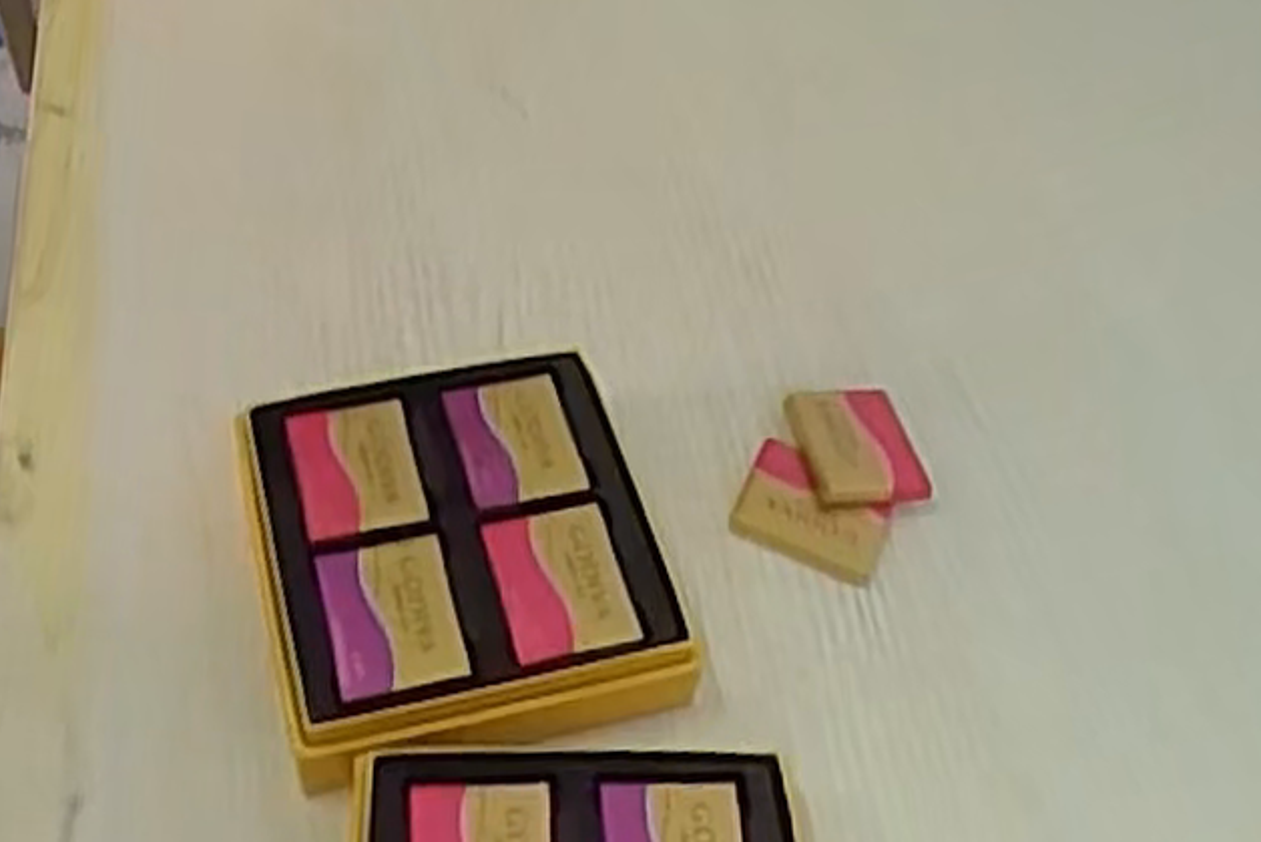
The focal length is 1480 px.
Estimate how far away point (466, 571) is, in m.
0.362
